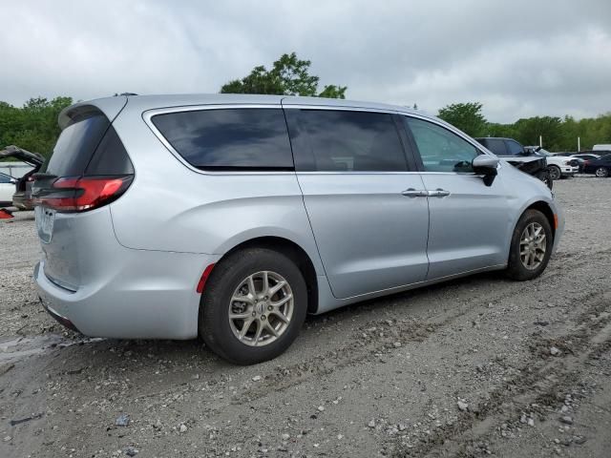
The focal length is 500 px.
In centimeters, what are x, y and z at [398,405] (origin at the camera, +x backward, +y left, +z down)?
(-274, -51, 97)

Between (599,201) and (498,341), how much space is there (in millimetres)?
12227

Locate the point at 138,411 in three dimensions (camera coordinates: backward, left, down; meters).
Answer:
(-2.81, 0.94, 1.03)

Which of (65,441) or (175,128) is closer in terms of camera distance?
(65,441)

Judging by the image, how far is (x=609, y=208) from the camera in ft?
38.5

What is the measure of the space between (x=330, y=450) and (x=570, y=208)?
11.7 metres

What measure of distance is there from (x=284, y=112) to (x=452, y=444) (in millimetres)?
2359

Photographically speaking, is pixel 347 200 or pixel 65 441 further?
pixel 347 200

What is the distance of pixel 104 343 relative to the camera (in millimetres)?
3834

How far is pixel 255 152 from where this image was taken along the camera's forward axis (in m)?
3.30

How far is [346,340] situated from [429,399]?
989 mm

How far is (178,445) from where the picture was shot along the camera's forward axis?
2477mm

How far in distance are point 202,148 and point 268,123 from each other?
1.83ft

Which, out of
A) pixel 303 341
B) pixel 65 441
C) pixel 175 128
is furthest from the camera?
pixel 303 341

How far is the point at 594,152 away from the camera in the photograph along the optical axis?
45.8 m

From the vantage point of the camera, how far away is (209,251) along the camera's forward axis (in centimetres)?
295

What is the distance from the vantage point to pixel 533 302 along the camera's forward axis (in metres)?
4.33

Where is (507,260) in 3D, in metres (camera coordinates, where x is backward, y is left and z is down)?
(-4.79, -1.94, 0.30)

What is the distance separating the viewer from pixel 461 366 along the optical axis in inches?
124

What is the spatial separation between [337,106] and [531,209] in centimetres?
240

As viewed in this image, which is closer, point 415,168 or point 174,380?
point 174,380

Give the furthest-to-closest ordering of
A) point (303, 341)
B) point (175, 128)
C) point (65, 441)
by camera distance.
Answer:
point (303, 341) > point (175, 128) > point (65, 441)

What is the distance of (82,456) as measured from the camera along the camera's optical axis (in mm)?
2418
